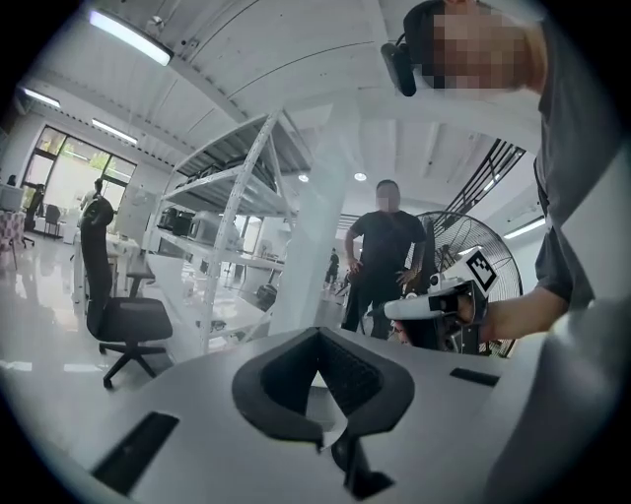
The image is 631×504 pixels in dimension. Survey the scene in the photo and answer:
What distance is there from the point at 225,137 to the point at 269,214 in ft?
2.440

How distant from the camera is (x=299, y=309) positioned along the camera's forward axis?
86.6 cm

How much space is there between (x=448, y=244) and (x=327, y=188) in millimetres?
4590

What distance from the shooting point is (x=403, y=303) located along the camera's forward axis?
169 millimetres

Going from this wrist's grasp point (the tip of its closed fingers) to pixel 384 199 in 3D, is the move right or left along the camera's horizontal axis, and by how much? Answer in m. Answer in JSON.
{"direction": "right", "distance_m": 0.593}

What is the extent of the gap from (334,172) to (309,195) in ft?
0.787

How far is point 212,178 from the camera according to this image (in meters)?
0.718

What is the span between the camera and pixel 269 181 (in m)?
0.955

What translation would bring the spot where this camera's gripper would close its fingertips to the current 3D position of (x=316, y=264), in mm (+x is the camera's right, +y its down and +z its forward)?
(4, 18, 789)

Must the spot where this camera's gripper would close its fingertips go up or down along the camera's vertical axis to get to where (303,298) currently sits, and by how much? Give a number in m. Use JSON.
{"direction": "down", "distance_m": 0.225}

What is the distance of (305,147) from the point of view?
967 millimetres

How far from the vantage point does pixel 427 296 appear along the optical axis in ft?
0.523

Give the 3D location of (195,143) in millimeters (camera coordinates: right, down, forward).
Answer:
(-2653, -2445, 2325)

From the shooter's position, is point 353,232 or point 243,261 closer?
point 243,261

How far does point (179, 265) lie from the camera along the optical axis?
5.113ft

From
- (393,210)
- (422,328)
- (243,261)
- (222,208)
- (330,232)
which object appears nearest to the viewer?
(422,328)

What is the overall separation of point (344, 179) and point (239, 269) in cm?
375.6

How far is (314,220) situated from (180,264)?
196.1 centimetres

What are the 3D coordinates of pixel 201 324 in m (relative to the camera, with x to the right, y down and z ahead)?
(-0.515, 0.327, 0.542)

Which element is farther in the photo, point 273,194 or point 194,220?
point 194,220

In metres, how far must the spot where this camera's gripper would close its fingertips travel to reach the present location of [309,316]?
0.880

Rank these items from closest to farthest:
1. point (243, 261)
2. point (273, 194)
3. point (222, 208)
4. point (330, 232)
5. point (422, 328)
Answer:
point (422, 328)
point (243, 261)
point (273, 194)
point (330, 232)
point (222, 208)

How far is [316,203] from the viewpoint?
94.6 cm

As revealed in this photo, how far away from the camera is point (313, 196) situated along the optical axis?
96.8 cm

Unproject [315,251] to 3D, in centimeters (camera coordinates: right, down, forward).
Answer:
(0.0, -0.6, 89.4)

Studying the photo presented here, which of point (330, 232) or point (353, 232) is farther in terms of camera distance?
point (353, 232)
